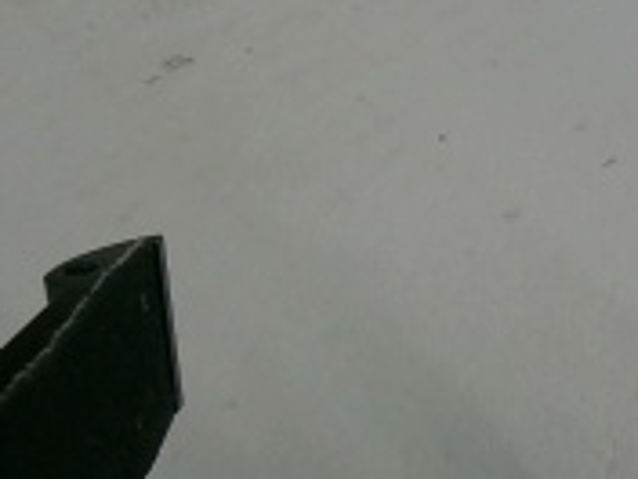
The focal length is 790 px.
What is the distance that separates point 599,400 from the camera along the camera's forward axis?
0.501ft

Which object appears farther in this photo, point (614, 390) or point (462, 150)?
point (462, 150)

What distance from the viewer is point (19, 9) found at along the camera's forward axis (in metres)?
0.257

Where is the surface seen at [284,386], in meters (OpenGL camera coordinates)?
(-0.006, -0.030, -0.162)

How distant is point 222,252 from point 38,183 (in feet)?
0.176

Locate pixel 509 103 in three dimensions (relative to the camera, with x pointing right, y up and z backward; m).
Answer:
(0.053, 0.037, -0.213)

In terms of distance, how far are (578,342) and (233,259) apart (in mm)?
79

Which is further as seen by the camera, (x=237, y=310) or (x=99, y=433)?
(x=237, y=310)

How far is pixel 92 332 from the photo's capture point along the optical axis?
3.25 inches

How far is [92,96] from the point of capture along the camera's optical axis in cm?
22.6

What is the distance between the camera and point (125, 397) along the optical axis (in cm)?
8.9

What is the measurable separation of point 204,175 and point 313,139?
0.097 feet

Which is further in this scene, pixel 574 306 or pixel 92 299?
pixel 574 306

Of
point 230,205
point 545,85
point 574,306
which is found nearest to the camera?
point 574,306

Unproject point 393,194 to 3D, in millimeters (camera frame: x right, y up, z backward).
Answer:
(19, 11, -194)

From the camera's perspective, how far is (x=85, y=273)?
90 mm

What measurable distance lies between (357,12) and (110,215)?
10.2 cm

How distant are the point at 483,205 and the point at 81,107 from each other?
4.44 inches

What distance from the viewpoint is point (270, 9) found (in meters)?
0.248

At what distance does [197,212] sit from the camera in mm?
195

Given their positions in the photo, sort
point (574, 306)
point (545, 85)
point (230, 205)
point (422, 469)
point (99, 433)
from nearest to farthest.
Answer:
point (99, 433) < point (422, 469) < point (574, 306) < point (230, 205) < point (545, 85)

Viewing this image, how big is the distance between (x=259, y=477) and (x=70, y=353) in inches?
3.14

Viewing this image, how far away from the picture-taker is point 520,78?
0.220 m
